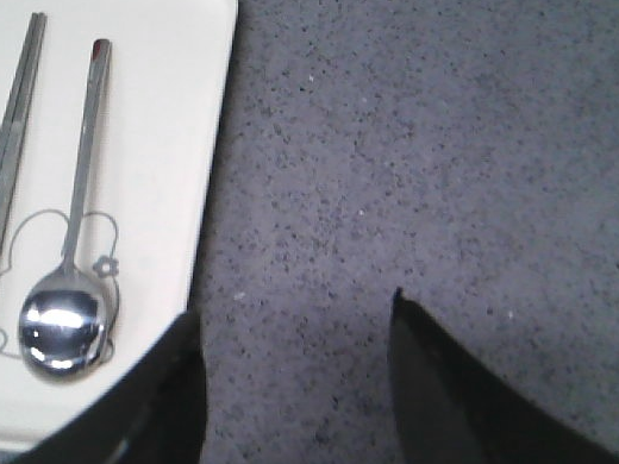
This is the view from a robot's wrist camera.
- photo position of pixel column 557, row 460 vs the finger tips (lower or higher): lower
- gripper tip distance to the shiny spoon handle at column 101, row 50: 0.255 m
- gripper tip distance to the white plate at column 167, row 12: 0.267 m
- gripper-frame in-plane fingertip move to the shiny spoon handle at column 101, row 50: 0.106 m left / 0.028 m up
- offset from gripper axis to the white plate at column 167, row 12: 0.073 m left / 0.047 m up
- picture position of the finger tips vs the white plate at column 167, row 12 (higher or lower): lower
